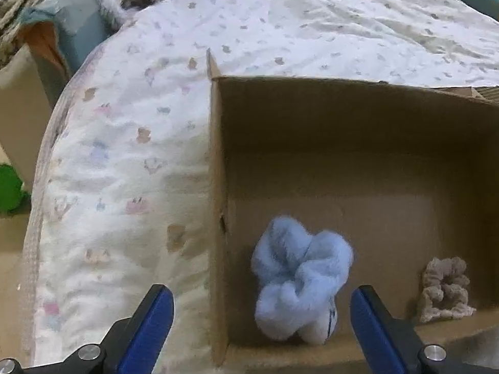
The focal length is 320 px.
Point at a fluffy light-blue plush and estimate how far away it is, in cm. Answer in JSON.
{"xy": [301, 272], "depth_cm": 20.1}
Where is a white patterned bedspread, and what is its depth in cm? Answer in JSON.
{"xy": [122, 207], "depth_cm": 30.0}
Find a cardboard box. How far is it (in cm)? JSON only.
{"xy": [417, 174], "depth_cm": 30.4}
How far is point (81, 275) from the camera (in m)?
0.250
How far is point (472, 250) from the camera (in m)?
0.279
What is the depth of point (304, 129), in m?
0.265
